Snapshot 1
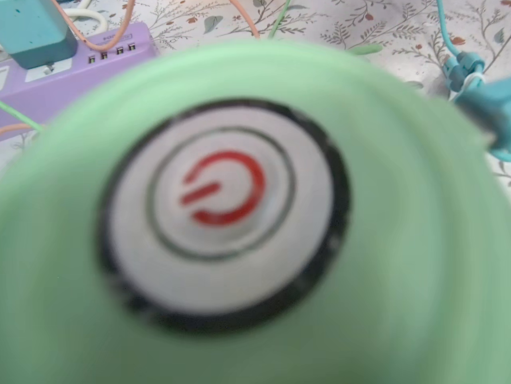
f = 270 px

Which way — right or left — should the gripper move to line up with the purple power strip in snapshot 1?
Left.
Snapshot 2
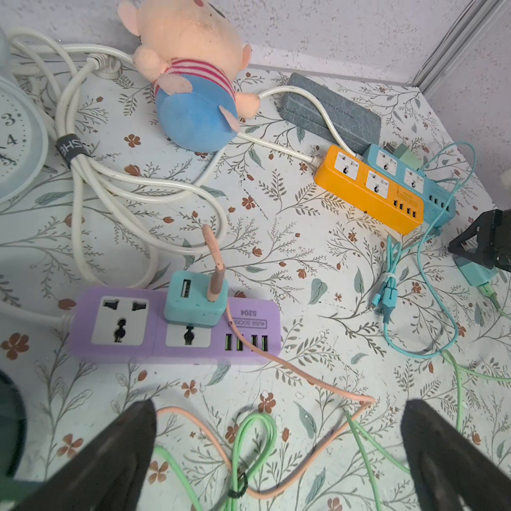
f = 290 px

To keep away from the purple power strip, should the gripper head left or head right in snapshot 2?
Right.
